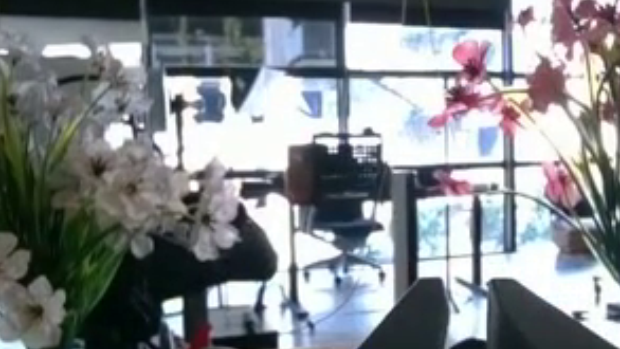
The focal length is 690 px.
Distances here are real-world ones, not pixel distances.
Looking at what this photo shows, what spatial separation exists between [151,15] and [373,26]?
1.531 metres

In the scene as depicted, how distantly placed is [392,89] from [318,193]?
3.184 feet

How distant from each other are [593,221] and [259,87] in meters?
4.680

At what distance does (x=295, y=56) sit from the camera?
4.996 meters

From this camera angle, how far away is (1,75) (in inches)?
16.56

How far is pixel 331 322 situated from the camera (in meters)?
3.879

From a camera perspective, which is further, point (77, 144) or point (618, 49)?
point (77, 144)

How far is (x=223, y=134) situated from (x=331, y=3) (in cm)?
120.7

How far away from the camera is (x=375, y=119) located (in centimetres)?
501.6

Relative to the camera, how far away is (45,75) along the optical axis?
444 millimetres

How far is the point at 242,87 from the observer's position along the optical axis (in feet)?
16.359

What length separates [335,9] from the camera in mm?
4995

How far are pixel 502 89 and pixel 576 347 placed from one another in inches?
12.10

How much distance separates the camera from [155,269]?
0.752 meters

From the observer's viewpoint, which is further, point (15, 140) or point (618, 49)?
point (15, 140)

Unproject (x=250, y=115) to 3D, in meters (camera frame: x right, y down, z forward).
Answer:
(-0.395, -0.416, 4.990)

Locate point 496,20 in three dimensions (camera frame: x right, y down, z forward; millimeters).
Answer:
(1401, -1162, 5056)

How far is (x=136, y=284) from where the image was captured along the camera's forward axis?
742mm

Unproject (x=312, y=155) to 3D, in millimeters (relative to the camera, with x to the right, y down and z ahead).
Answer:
(31, -127, 4680)

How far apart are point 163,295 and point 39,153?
0.363m
